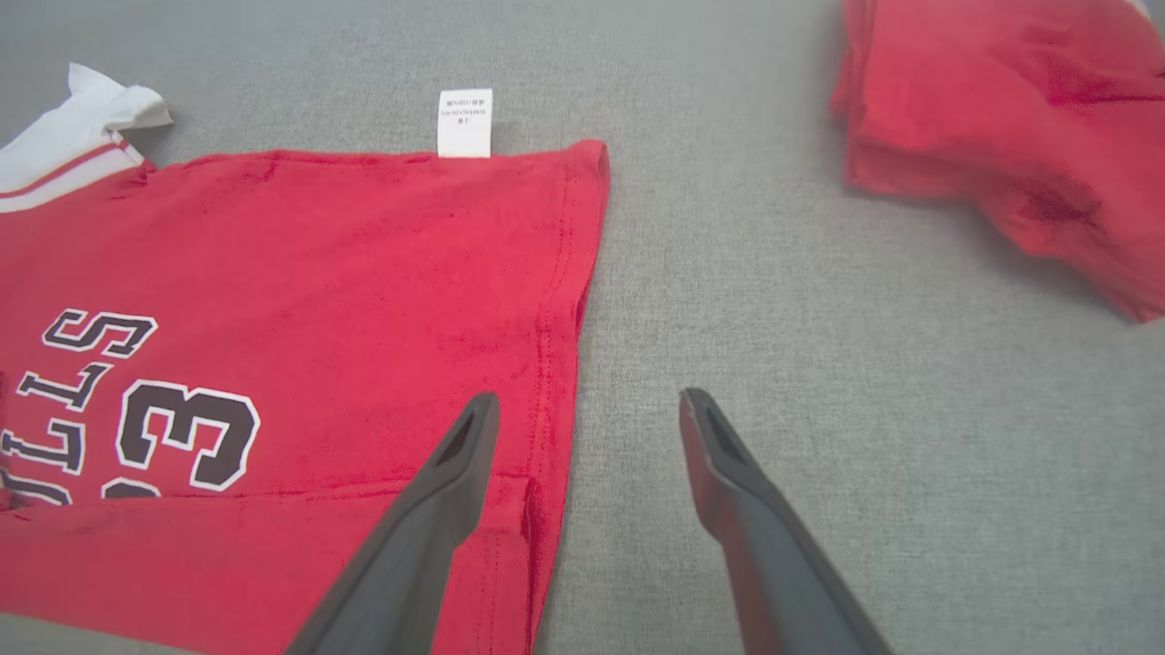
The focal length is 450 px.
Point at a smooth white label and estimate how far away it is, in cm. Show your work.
Location: (467, 105)
Edges: (465, 90), (465, 156)
Size in pixels = 156 − 90 = 66 px
Actual size ≈ 3.1 cm
Depth = focal length × actual size / size in pixels = 450 × 3.1 / 66 = 21.1 cm
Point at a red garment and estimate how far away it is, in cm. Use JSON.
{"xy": [1001, 92], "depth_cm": 15.9}
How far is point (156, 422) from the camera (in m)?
0.201
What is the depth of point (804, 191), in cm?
20.3
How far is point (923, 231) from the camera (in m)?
0.191
